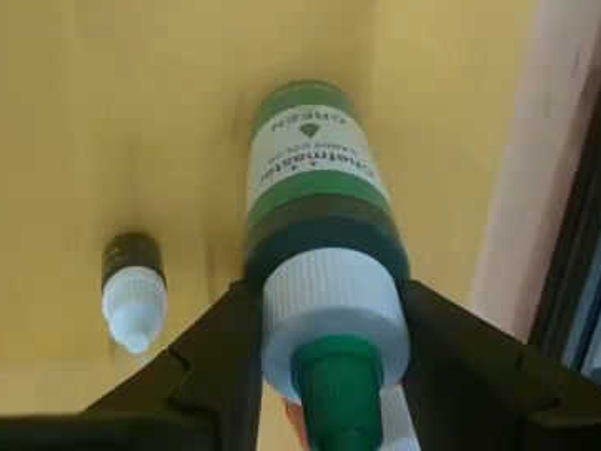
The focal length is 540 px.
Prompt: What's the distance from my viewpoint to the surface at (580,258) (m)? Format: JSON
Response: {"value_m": 0.229}

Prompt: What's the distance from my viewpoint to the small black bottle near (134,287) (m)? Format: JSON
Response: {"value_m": 0.150}

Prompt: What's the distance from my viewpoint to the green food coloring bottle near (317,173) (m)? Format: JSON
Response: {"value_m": 0.114}

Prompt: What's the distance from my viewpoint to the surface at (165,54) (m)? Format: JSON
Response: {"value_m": 0.156}

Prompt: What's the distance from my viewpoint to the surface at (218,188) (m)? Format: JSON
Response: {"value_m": 0.177}

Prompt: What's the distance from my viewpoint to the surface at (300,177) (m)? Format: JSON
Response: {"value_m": 0.114}

